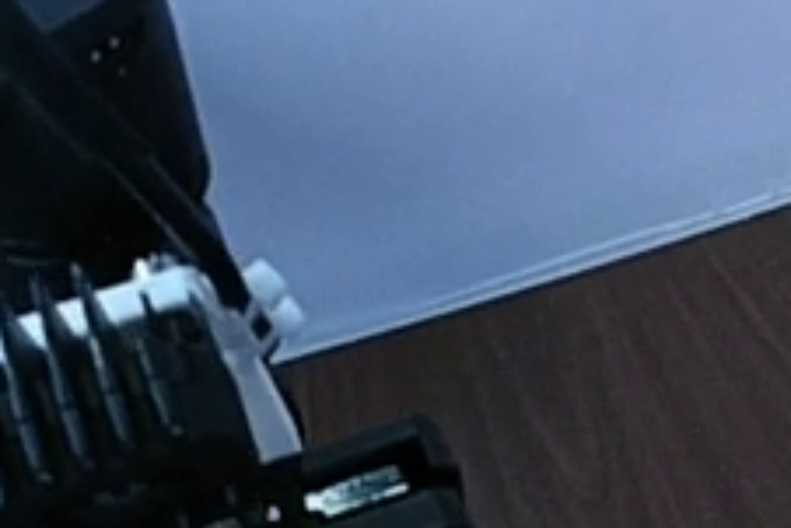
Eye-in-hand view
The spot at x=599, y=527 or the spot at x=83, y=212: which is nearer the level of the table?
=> the spot at x=599, y=527
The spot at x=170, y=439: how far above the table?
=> 40.2 cm
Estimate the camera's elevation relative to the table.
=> 49.3 cm
